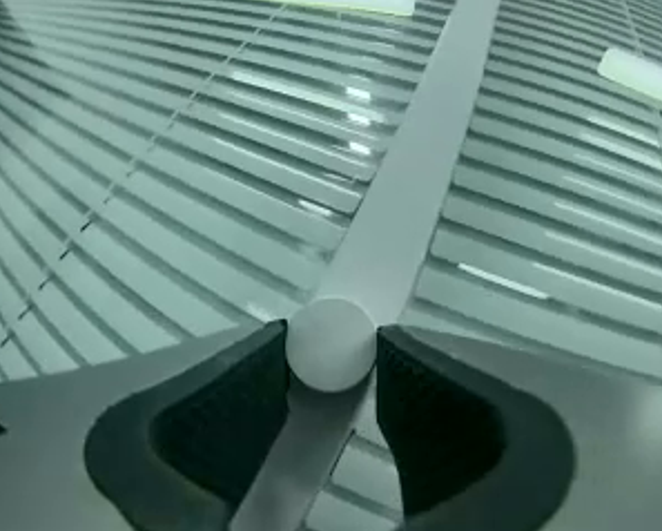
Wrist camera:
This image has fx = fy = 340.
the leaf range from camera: No leaf in view
